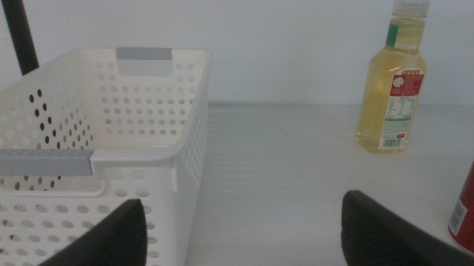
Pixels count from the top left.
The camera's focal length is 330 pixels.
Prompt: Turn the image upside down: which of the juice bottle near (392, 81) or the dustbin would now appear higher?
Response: the dustbin

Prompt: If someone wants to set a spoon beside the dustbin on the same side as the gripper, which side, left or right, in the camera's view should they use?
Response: right

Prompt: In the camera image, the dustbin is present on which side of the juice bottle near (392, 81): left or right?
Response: left

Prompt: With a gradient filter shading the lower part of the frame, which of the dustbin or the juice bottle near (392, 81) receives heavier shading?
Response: the dustbin

